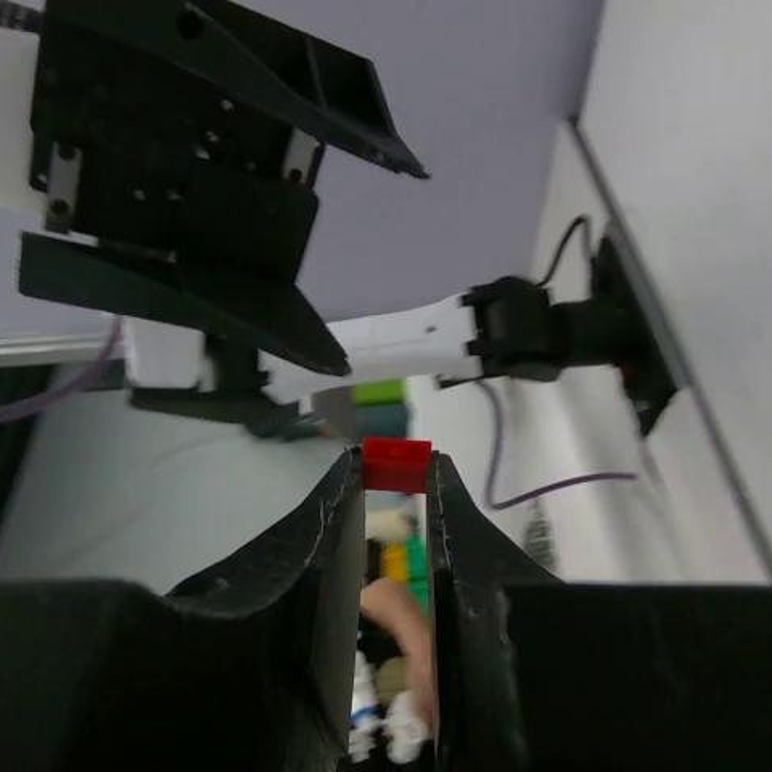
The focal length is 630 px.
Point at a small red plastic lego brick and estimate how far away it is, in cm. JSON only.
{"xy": [396, 464], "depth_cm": 14.1}
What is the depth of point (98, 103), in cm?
20.7
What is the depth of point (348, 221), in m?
0.830
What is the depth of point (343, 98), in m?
0.209
